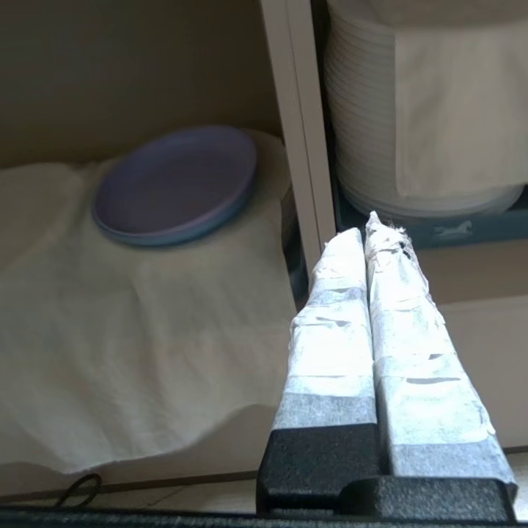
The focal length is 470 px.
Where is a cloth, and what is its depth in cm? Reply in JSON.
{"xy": [64, 349], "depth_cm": 49.8}
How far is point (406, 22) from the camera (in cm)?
39.5
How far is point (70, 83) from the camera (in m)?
0.639
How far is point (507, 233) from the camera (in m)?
0.536
